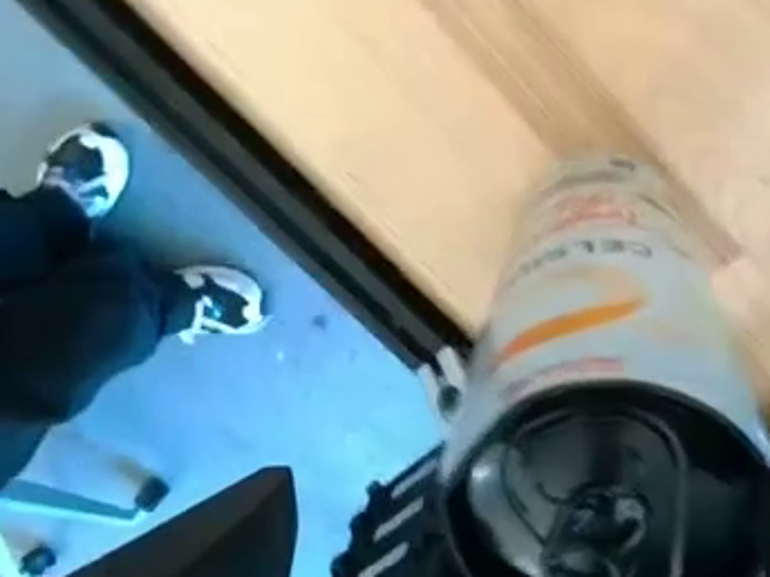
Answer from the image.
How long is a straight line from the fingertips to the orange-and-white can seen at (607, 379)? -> approx 2.2 cm
